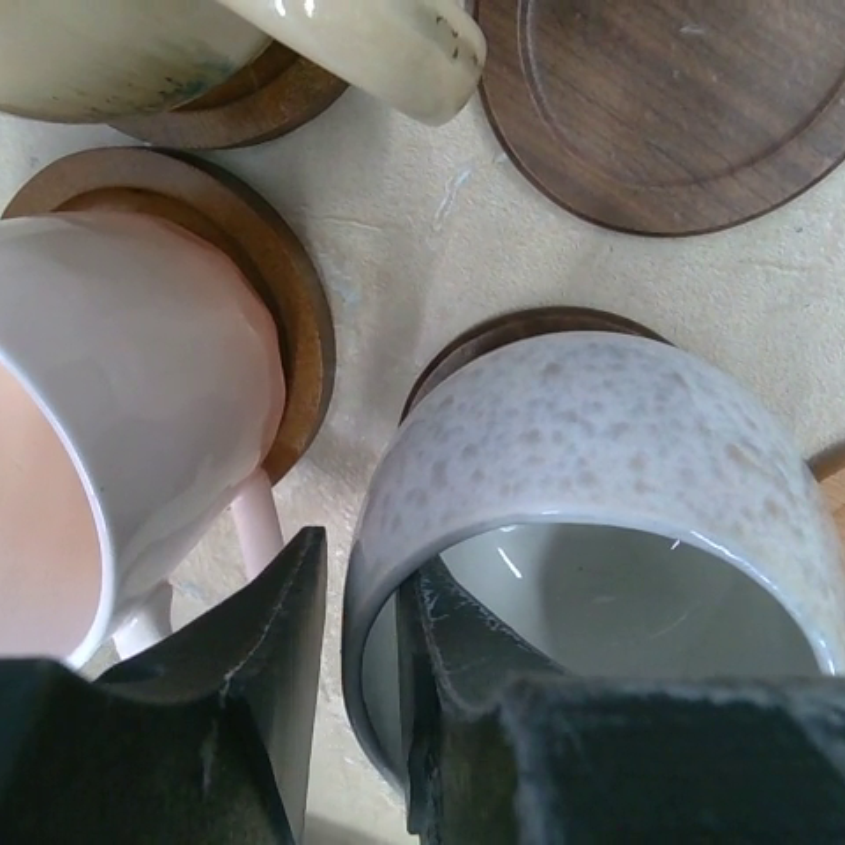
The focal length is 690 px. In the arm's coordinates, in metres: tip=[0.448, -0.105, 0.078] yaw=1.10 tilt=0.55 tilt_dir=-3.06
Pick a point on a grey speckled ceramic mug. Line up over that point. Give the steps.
Grey speckled ceramic mug: at (601, 439)
Going straight down, the gripper lands at: (429, 445)
Error right in the image ≈ 0.046 m
Error up in the image ≈ 0.038 m
Image right, in the arm's axes = (cos(yaw), sin(yaw)) = (cos(1.10), sin(1.10)) = (0.454, 0.891)
Image up, in the arm's axes = (-sin(yaw), cos(yaw)) = (-0.891, 0.454)
Move = error right * image right + error up * image up = 0.046 * (0.454, 0.891) + 0.038 * (-0.891, 0.454) = (-0.013, 0.058) m
Target = tip + move = (0.448, -0.105) + (-0.013, 0.058) = (0.435, -0.047) m
Length of the move = sqrt((-0.013)^2 + 0.058^2) = 0.059 m
Lined up before the move (within 0.02 m)? 0.059 >= 0.02, so no
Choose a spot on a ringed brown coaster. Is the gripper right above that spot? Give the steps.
Ringed brown coaster: at (289, 300)
Going straight down, the gripper lands at: (429, 445)
Error right in the image ≈ -0.036 m
Error up in the image ≈ 0.042 m
Image right, in the arm's axes = (cos(yaw), sin(yaw)) = (cos(1.10), sin(1.10)) = (0.454, 0.891)
Image up, in the arm's axes = (-sin(yaw), cos(yaw)) = (-0.891, 0.454)
Move = error right * image right + error up * image up = -0.036 * (0.454, 0.891) + 0.042 * (-0.891, 0.454) = (-0.054, -0.013) m
Target = tip + move = (0.448, -0.105) + (-0.054, -0.013) = (0.394, -0.118) m
Length of the move = sqrt((-0.054)^2 + (-0.013)^2) = 0.056 m
Lined up (within 0.02 m)? 0.056 >= 0.02, so no
